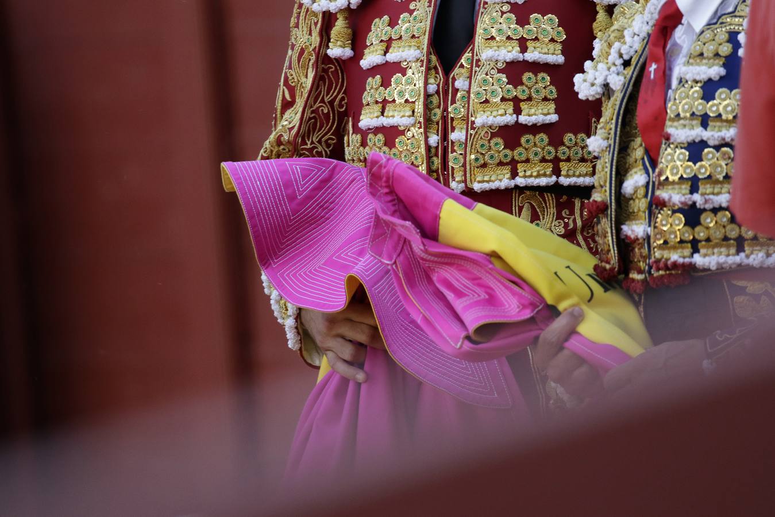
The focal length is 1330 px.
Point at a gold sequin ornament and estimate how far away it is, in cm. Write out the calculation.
Location: (341, 37)
Endpoints: (339, 58), (343, 9)
Apparent span = sqrt((343 - 339)^2 + (58 - 9)^2) = 49 px
Actual span ≈ 6.7 cm
Depth = focal length * actual span / apparent span = 1330 * 6.7 / 49 = 181.9 cm
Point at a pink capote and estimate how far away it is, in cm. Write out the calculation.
Location: (404, 302)
Endpoints: (292, 159), (478, 439)
Apparent span = sqrt((478 - 292)^2 + (439 - 159)^2) = 336 px
Actual span ≈ 38.6 cm
Depth = focal length * actual span / apparent span = 1330 * 38.6 / 336 = 152.8 cm
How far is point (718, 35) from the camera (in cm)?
132.1
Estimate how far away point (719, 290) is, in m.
1.343
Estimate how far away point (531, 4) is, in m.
1.711
